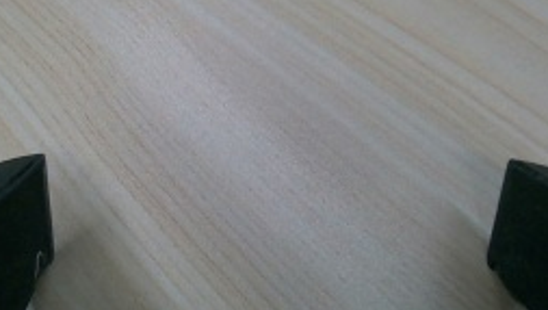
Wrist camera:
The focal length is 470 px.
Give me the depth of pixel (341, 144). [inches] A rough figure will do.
Roughly 4 inches.
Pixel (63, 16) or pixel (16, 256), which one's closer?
Pixel (16, 256).
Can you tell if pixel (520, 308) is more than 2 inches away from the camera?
Yep.
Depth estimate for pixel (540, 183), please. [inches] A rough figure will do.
Roughly 3 inches.
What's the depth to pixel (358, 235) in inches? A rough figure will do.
Roughly 4 inches.
